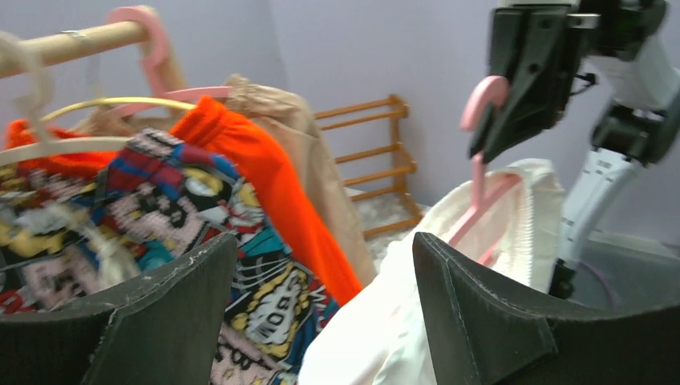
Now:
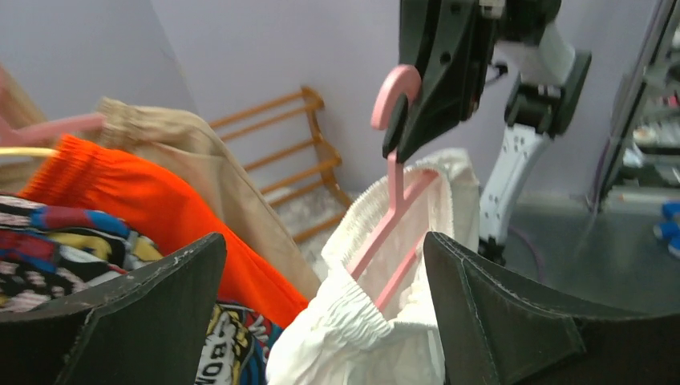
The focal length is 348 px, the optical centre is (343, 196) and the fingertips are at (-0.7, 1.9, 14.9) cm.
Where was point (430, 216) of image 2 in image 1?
[508, 220]
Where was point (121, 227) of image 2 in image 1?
[233, 172]
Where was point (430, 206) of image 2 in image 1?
[509, 210]
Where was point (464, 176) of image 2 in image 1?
[546, 182]
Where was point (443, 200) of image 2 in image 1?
[523, 205]
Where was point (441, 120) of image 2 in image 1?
[526, 126]
